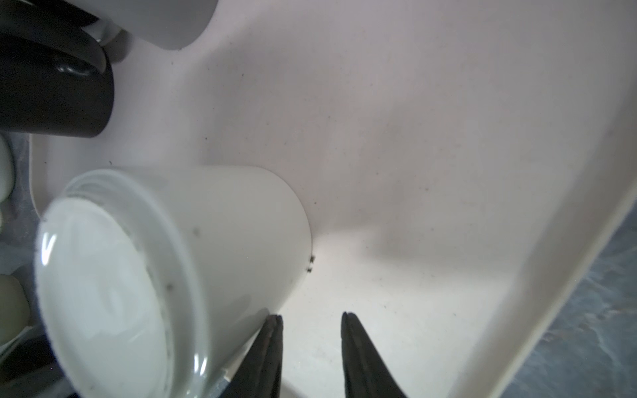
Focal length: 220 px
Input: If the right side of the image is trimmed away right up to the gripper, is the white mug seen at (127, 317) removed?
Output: No.
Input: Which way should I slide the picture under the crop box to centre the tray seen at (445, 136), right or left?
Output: Left.
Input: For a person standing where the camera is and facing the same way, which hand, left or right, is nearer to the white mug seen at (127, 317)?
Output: Left.
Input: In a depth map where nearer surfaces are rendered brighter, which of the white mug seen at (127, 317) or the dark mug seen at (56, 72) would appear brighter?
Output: The white mug.
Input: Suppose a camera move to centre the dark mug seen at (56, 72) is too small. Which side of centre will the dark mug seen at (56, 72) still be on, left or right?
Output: Left.
